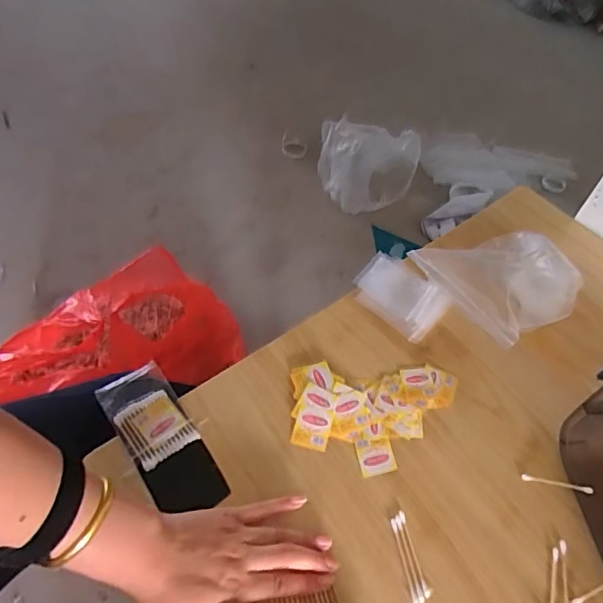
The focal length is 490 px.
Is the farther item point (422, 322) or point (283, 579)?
point (422, 322)

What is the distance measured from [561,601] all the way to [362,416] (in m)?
0.253

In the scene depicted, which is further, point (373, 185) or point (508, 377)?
point (373, 185)

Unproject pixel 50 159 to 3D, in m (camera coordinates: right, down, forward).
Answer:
(-0.777, -0.457, 1.601)

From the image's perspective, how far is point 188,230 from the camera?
4.603 ft

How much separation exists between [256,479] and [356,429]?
0.382 ft

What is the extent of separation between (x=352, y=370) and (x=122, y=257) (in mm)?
847

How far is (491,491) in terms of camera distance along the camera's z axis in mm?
535

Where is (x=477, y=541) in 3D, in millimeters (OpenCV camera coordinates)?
(180, 237, 511)

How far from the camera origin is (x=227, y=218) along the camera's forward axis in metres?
1.453

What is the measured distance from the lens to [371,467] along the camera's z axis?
1.808 feet

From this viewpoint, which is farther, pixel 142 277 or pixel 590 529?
pixel 142 277

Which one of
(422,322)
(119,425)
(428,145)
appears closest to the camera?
(119,425)

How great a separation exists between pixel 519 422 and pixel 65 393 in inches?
20.68

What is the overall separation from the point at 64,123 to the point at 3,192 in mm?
297

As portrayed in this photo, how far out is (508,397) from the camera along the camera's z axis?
59.5cm

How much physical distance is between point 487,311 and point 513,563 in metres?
0.256

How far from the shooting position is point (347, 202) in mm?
1430

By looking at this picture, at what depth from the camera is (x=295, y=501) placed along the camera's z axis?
514 mm

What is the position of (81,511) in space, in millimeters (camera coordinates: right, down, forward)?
(-161, 153, 422)

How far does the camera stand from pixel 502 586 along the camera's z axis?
0.490 metres

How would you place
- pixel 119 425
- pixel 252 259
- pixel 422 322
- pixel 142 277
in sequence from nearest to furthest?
pixel 119 425, pixel 422 322, pixel 142 277, pixel 252 259

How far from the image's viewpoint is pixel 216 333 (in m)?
1.114
